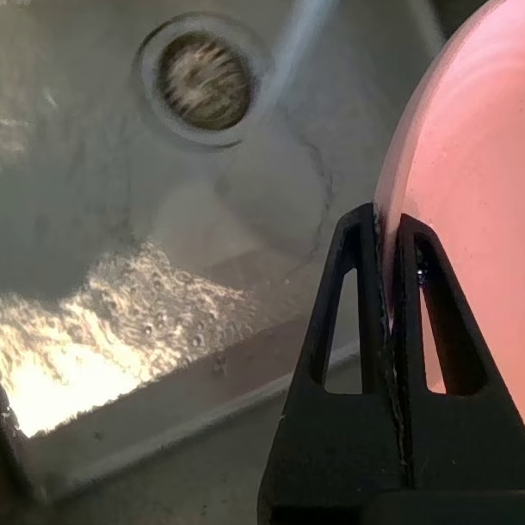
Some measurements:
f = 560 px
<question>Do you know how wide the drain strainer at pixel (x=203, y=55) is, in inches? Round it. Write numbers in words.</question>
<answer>four inches</answer>
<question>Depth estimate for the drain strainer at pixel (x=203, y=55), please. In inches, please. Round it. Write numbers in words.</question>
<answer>nineteen inches</answer>
